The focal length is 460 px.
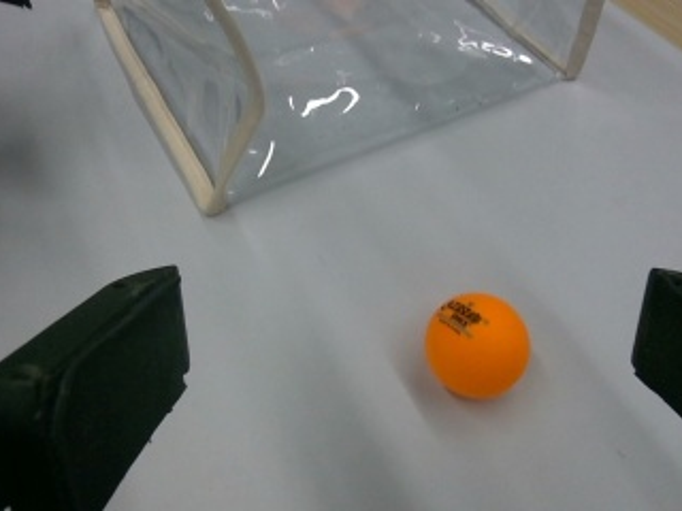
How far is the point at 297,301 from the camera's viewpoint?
210 millimetres

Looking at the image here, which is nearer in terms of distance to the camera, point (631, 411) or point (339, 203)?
point (631, 411)

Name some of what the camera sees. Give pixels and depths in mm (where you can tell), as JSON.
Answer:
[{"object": "orange ball", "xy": [476, 345], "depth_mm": 159}, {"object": "clear bag", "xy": [346, 73]}]

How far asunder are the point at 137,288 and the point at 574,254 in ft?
0.672

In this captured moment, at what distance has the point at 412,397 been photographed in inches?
7.32

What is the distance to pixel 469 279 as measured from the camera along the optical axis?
0.700ft

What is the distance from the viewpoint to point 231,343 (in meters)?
0.199

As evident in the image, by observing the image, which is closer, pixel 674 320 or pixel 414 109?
pixel 674 320

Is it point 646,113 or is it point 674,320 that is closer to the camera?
point 674,320

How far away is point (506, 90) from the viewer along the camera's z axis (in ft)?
0.931

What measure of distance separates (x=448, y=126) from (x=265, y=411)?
185mm

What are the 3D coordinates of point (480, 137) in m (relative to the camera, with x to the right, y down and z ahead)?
(0.081, -0.068, 0.262)

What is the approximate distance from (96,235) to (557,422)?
224mm

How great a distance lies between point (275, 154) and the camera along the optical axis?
257mm

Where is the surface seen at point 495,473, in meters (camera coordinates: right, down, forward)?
(0.058, 0.082, 0.170)

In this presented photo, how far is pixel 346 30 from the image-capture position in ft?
1.042

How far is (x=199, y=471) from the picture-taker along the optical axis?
0.174 meters
